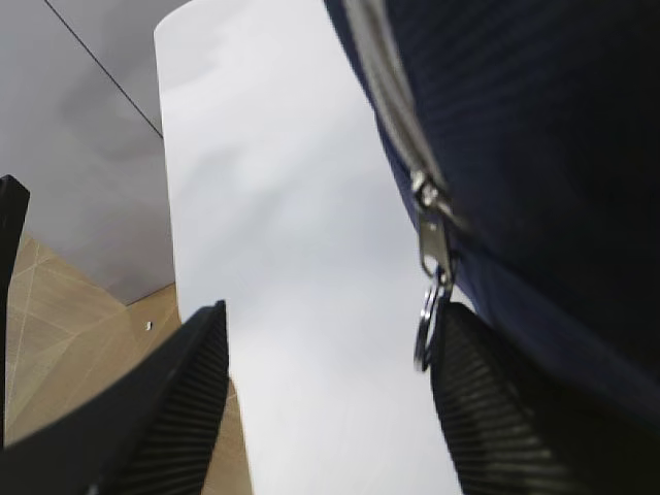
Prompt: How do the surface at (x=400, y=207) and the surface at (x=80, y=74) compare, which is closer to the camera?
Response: The surface at (x=400, y=207).

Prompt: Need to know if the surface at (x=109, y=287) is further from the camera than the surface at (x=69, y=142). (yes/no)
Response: Yes.

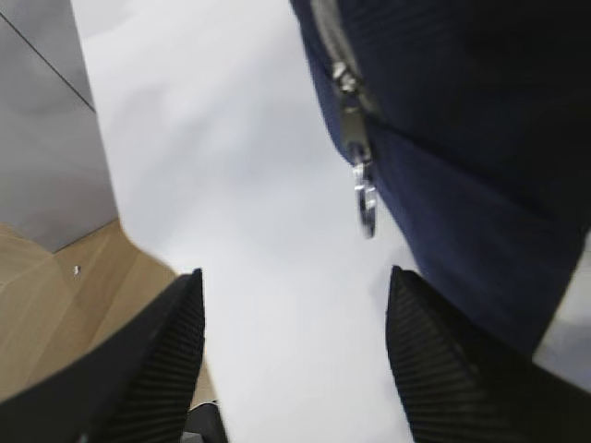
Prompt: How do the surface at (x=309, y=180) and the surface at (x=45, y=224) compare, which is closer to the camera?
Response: The surface at (x=309, y=180).

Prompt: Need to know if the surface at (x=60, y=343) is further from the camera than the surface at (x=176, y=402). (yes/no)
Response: Yes.

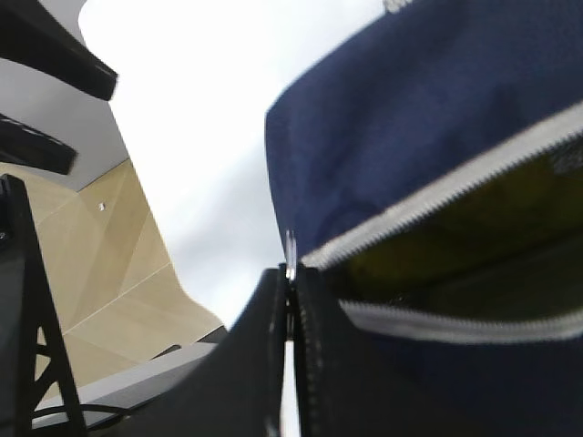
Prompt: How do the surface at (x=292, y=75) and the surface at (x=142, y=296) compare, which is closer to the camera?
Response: The surface at (x=292, y=75).

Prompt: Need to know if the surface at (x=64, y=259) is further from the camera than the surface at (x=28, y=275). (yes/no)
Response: Yes.

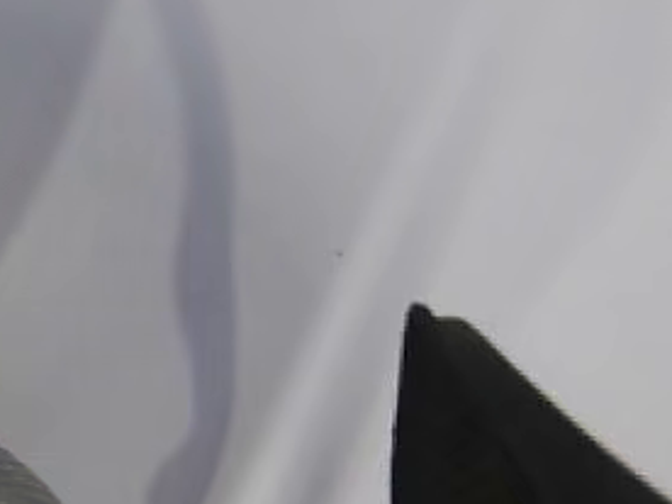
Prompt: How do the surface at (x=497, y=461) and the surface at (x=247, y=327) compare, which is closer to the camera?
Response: The surface at (x=497, y=461).

